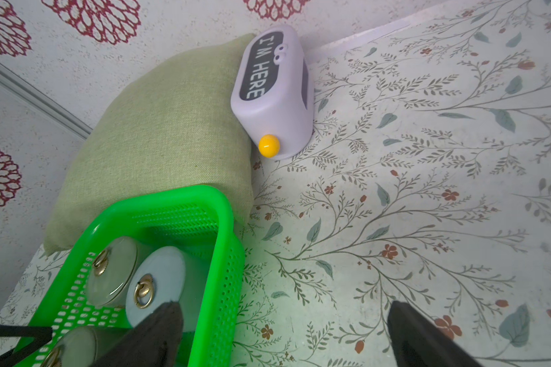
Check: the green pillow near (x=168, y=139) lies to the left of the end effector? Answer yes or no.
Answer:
yes
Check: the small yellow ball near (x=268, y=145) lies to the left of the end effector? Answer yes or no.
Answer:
yes
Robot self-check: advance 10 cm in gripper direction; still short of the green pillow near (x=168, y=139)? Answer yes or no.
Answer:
yes
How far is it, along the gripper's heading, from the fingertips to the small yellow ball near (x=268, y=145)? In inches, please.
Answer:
9.5 in along the approach axis.
